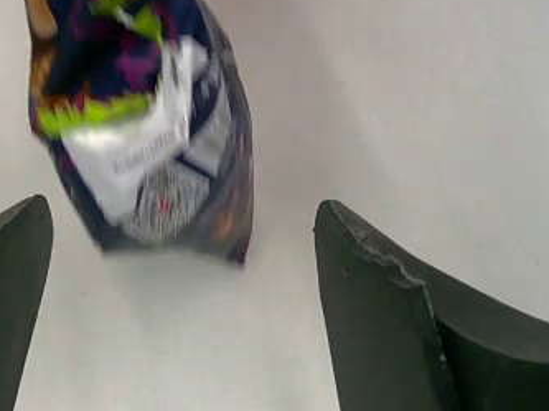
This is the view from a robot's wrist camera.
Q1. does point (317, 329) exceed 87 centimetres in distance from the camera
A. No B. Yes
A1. A.

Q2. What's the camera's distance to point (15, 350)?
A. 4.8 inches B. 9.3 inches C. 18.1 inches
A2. A.

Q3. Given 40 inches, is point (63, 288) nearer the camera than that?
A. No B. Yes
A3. B.

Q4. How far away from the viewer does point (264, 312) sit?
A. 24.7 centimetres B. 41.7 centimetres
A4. B.

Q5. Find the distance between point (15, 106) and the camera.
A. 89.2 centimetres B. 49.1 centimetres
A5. B.

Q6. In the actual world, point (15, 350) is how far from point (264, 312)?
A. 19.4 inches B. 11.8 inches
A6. B.

